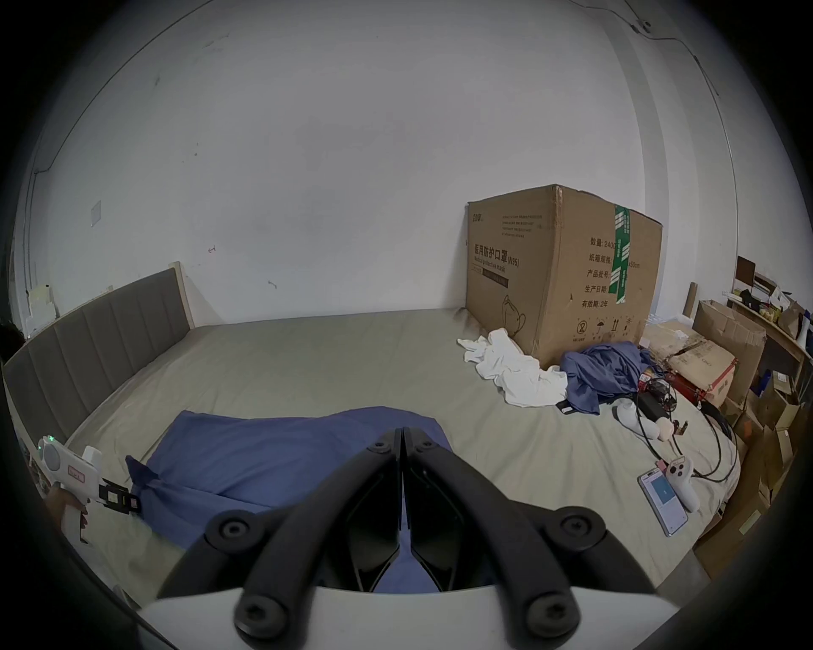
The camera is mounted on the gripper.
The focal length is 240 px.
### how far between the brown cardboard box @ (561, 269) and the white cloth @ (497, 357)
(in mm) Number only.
284

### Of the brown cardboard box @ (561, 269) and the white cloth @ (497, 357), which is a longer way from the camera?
white cloth

